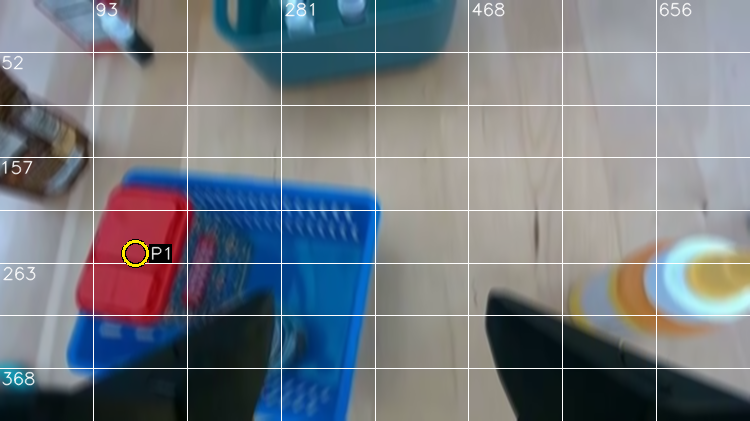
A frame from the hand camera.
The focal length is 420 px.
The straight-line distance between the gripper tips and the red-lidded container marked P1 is 14 centimetres.
